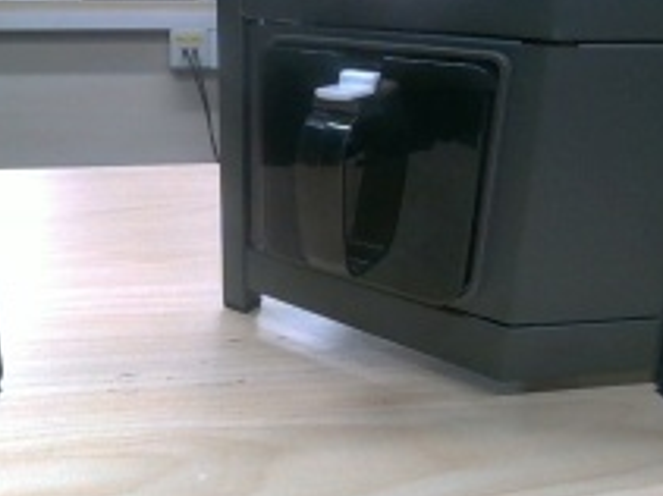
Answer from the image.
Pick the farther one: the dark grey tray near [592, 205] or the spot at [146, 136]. the spot at [146, 136]
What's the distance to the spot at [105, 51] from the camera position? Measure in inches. about 57.4 inches
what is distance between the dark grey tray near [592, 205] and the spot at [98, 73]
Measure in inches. about 56.8 inches
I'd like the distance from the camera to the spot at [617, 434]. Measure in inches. about 8.9 inches
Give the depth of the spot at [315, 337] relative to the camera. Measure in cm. about 27.5 centimeters
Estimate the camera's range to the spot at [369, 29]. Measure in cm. about 21.8 centimeters
